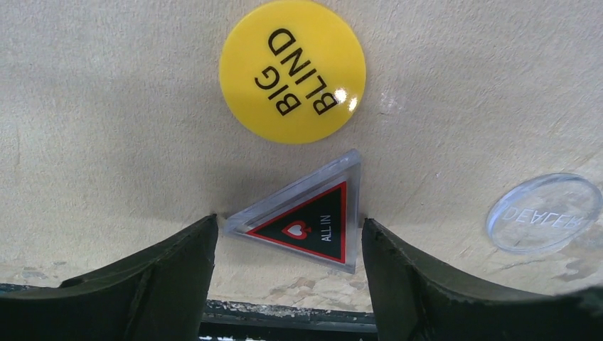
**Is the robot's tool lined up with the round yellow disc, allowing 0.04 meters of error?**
no

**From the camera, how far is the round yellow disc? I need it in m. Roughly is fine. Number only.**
0.10

